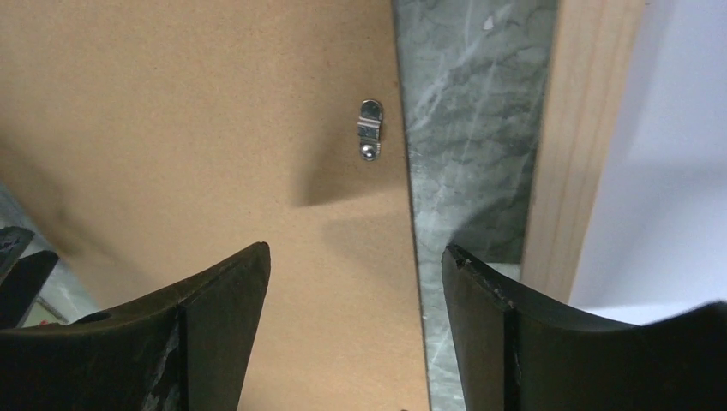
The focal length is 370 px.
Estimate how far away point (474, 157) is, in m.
0.12
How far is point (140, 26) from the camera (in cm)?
14.5
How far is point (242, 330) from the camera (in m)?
0.12
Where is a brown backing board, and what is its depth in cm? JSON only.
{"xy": [597, 26], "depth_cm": 7.9}
